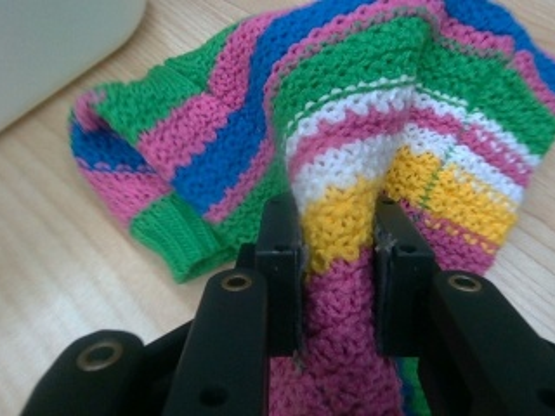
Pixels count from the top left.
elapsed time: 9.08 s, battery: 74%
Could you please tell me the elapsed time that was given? The elapsed time given is 9.08 s.
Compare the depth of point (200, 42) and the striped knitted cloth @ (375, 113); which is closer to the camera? striped knitted cloth @ (375, 113)
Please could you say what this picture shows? A black two-fingered gripper is holding a striped knitted item in pink, green, blue, white and yellow above a light wood-grain surface, with part of a pale object in the top left corner.
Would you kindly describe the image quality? Slightly soft and grainy.
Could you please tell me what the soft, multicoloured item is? It is a knitted piece of fabric, possibly a garment, with colourful stripes.
